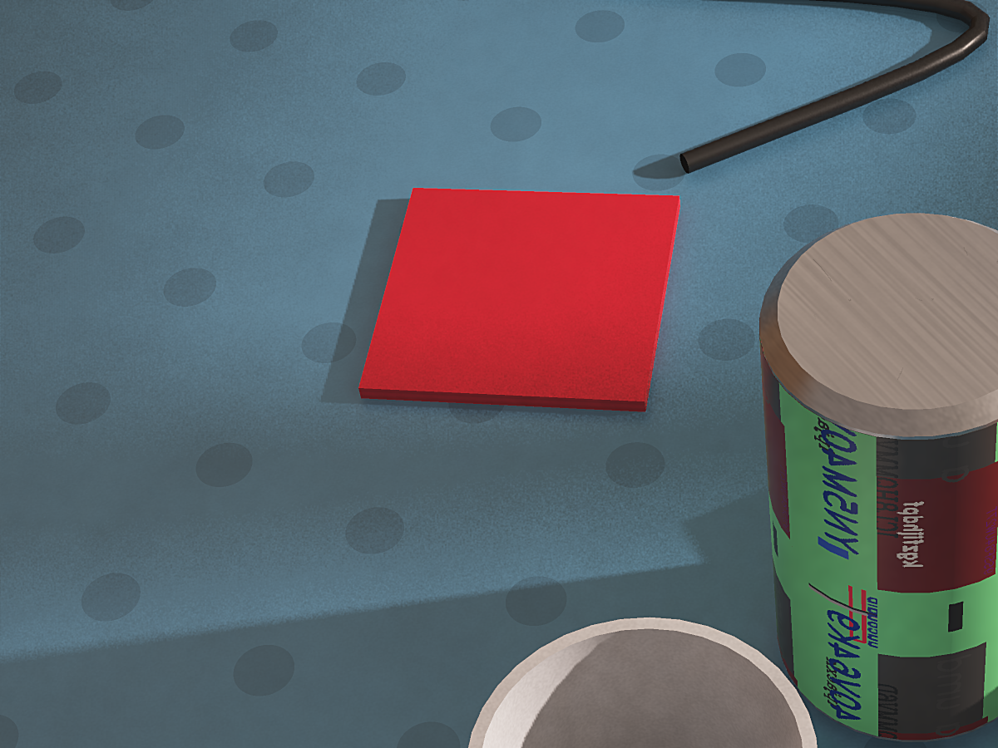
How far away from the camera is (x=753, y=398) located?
66.9 cm

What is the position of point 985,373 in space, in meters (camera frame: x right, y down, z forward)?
(0.101, 0.000, 0.505)

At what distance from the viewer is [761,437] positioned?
0.660 meters

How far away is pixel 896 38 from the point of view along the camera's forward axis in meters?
0.762

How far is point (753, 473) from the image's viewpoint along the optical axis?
652 mm

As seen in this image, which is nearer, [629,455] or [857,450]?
[857,450]

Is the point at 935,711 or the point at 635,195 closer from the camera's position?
the point at 935,711

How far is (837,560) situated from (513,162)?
0.241 m

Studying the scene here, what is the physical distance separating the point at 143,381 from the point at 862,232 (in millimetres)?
249

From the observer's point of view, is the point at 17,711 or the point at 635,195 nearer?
the point at 17,711

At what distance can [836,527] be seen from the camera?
533 millimetres

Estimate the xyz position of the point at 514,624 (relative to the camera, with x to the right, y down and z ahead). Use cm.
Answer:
(0.4, 6.5, 62.7)

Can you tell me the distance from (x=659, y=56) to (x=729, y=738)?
0.977ft

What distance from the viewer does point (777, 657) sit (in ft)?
2.003

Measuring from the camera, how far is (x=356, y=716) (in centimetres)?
61.4

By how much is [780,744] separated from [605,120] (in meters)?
0.287

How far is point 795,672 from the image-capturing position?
595mm

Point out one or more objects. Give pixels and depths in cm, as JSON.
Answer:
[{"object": "tile", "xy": [524, 299], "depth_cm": 69.9}]
